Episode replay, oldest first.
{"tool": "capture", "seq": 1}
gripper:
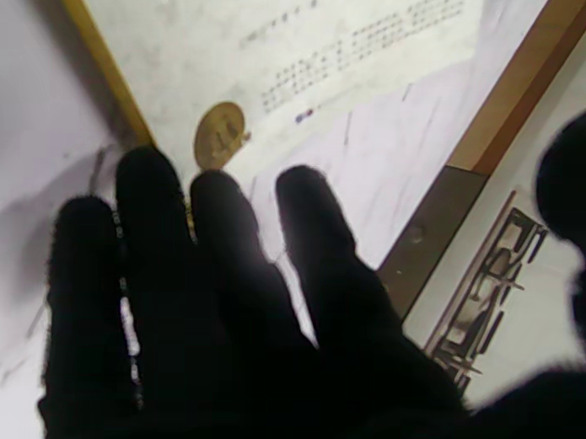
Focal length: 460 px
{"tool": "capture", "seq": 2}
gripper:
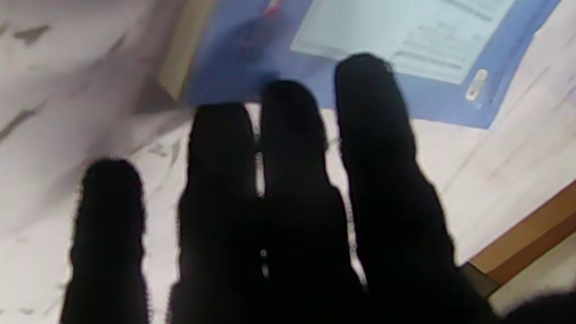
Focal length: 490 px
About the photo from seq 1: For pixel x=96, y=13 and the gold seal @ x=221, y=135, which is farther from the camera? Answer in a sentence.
The gold seal @ x=221, y=135 is more distant.
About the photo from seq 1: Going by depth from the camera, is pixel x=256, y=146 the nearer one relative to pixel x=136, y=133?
no
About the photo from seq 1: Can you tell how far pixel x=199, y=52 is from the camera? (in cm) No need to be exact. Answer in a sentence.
Its depth is about 14 cm.
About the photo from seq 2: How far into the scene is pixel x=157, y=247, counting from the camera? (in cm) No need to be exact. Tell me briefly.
Somewhere near 16 cm.
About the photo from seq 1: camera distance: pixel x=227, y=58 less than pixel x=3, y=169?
no
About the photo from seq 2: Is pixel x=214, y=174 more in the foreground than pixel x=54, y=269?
yes
